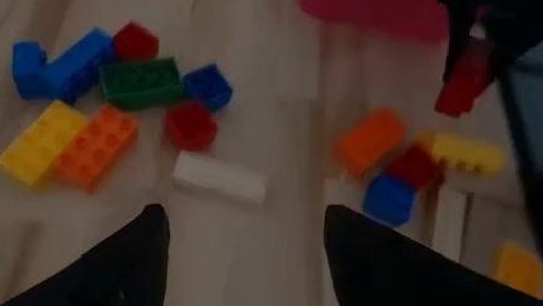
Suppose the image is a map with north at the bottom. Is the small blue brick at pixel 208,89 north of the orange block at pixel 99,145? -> no
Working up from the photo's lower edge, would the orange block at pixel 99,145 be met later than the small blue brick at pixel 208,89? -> no
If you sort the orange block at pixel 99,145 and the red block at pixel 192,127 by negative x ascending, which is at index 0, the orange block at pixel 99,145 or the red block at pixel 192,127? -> the red block
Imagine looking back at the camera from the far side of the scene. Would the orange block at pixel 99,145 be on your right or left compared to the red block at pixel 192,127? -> right
